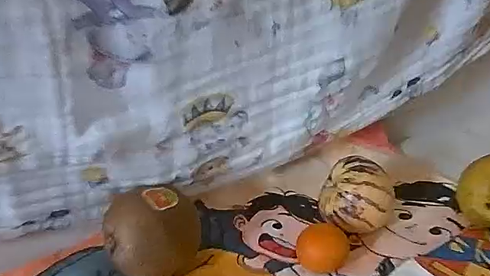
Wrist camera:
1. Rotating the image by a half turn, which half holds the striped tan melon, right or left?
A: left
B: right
A
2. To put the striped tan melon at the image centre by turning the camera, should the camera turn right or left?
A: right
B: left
A
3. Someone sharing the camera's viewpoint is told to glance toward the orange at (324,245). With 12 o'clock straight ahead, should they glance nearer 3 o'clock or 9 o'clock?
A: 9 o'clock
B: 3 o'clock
B
